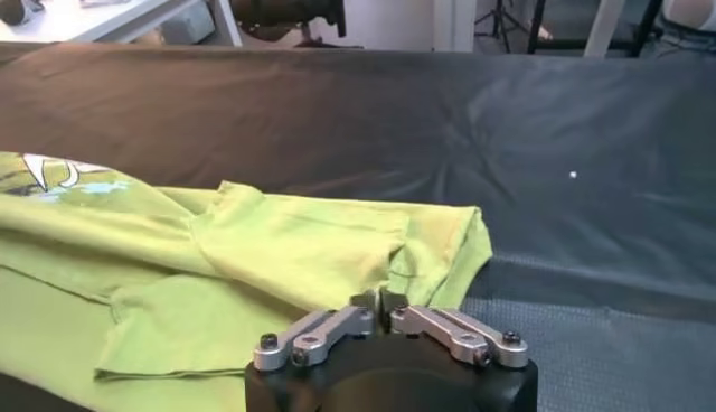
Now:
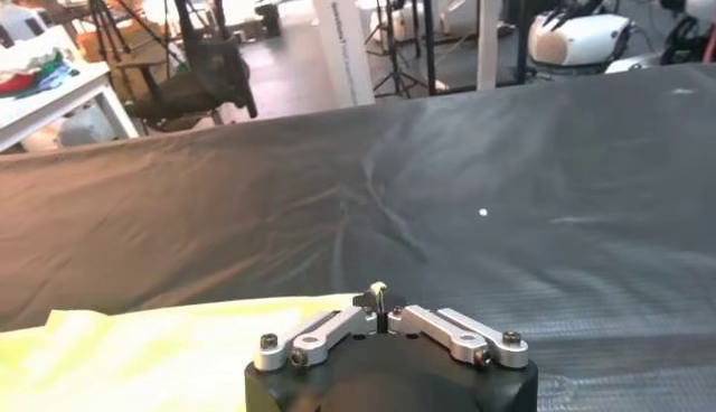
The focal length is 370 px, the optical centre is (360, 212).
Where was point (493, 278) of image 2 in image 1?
[570, 229]
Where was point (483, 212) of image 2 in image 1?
[574, 175]
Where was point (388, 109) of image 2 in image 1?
[495, 61]
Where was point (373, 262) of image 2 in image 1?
[470, 196]
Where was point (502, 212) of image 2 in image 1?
[593, 178]
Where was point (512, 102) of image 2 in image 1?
[624, 75]
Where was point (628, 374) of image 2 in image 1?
[663, 319]
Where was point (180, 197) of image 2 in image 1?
[305, 110]
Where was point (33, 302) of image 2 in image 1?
[197, 172]
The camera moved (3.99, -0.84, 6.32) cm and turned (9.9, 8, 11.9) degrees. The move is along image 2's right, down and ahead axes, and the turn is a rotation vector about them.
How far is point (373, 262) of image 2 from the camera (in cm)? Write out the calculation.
Match in image 1: (470, 196)
Lens distortion: small
Corrected for the turn = (470, 196) rotated by (-9.9, -8, -11.9) degrees = (417, 243)
Shift in x = 417 - 373 = 44 px
Pixels from centre = 417 - 360 = 57 px
Depth = (focal length × move right - pixels from centre × move ahead) / shift = (370 × 3.99 - 57 × 6.32) / 44 = (1476.3 - 360.24) / 44 = 1116.06 / 44 = 25.4 cm
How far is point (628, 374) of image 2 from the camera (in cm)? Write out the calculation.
Match in image 1: (663, 319)
Lens distortion: small
Corrected for the turn = (663, 319) rotated by (-9.9, -8, -11.9) degrees = (618, 319)
Shift in y = 319 - 374 = -55 px
Pixels from centre = 319 - 212 = 107 px
Depth = (focal length × move down - pixels from centre × move ahead) / shift = (370 × (-0.84) - 107 × 6.32) / (-55) = (-310.8 - 676.24) / (-55) = -987.04 / (-55) = 17.9 cm
